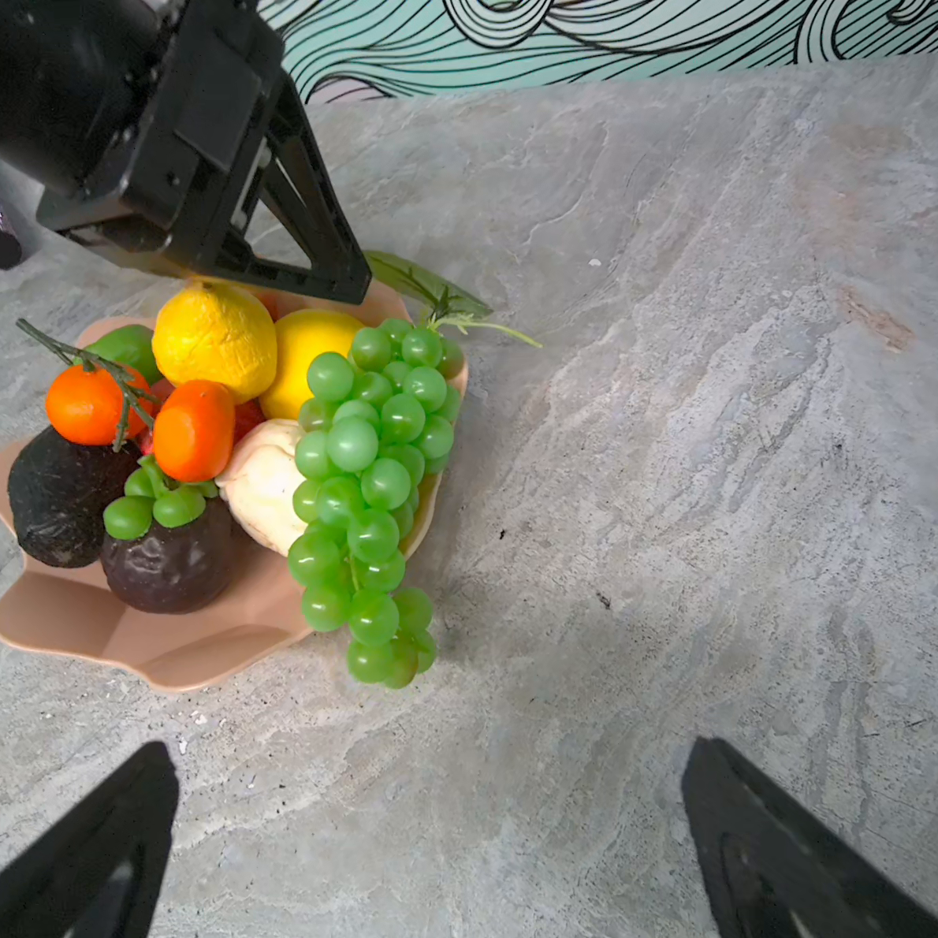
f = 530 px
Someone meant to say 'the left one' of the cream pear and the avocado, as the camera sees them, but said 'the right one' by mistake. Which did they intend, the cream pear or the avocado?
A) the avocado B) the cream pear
A
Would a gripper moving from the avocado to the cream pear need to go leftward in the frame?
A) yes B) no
B
